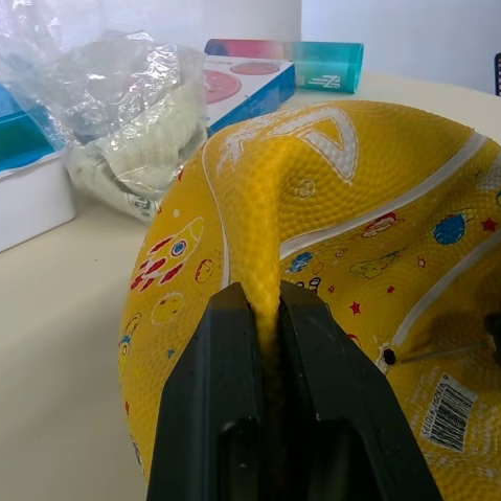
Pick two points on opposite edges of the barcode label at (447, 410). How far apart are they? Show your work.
Actual size ≈ 1.6 cm
Endpoints: (430, 405), (468, 418)
Apparent size = √((468 - 430)² + (418 - 405)²) = 40 px
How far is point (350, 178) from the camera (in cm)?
11.8
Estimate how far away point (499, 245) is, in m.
0.158
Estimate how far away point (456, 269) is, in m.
0.169
